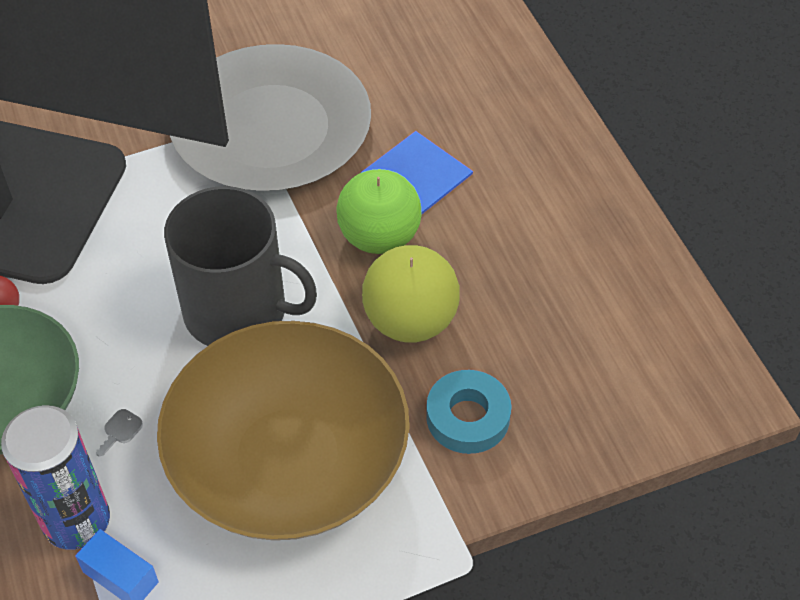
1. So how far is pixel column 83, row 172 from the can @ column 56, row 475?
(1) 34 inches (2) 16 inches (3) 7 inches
(2)
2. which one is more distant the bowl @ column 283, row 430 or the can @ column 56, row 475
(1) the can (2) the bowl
(2)
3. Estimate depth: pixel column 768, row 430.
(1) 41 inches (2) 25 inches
(1)
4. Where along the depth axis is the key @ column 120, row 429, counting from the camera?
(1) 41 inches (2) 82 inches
(1)
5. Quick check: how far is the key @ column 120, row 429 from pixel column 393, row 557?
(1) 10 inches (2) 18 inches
(1)
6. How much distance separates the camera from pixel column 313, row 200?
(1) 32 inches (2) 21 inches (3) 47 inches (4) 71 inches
(3)
